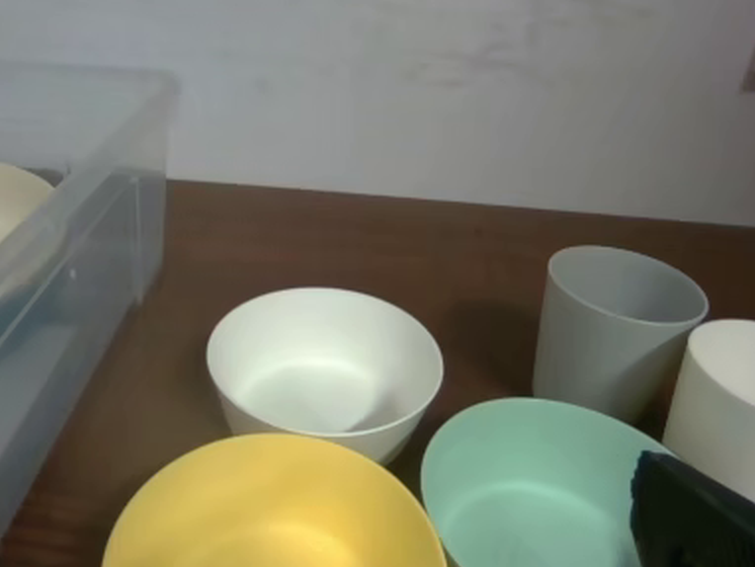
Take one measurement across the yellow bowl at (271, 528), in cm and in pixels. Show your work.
Actual span ≈ 11.6 cm
Opposite edges: (115, 525), (431, 525)
Apparent span = 431 - 115 = 316 px
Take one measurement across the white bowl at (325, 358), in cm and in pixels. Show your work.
Actual span ≈ 11.7 cm
Opposite edges: (208, 345), (437, 390)
Apparent span = sqrt((437 - 208)^2 + (390 - 345)^2) = 233 px
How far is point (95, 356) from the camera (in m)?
0.369
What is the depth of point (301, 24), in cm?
55.1
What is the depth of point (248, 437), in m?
0.264
